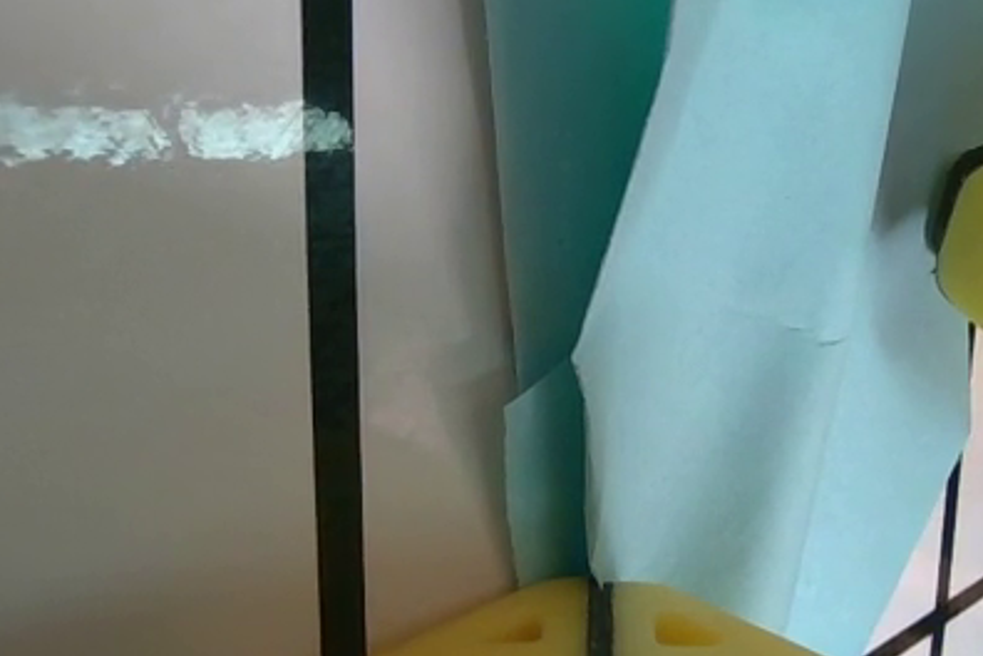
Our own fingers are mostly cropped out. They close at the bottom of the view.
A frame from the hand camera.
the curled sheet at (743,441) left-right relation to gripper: Right.
